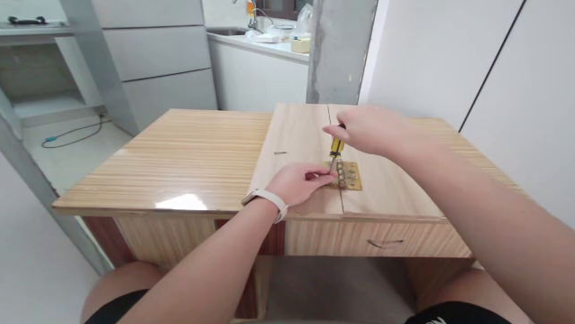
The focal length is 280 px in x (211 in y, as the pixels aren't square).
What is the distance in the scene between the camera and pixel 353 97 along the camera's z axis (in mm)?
1013

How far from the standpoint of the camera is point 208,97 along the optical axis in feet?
6.29

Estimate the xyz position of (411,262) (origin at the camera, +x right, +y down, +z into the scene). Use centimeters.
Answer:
(47.4, 48.9, 115.1)

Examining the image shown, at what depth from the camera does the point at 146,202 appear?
547 mm

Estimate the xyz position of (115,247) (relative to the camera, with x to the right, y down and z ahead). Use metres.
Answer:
(-0.351, 0.223, 0.672)

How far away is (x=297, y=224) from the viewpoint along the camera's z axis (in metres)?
0.55

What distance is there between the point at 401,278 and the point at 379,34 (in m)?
1.18

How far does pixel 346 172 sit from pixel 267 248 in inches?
9.98

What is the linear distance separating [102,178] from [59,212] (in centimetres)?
9.5

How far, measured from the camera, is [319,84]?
1092 millimetres

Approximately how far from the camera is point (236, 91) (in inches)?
76.19

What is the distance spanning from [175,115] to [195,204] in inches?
17.50

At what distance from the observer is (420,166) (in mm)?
303

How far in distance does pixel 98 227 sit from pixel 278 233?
34.9 cm

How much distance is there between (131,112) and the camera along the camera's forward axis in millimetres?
1709

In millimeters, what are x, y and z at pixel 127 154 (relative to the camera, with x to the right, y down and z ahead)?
(-364, -28, 686)

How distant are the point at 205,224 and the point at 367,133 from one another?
0.40 metres

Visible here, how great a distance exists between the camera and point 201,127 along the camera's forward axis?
0.78 meters
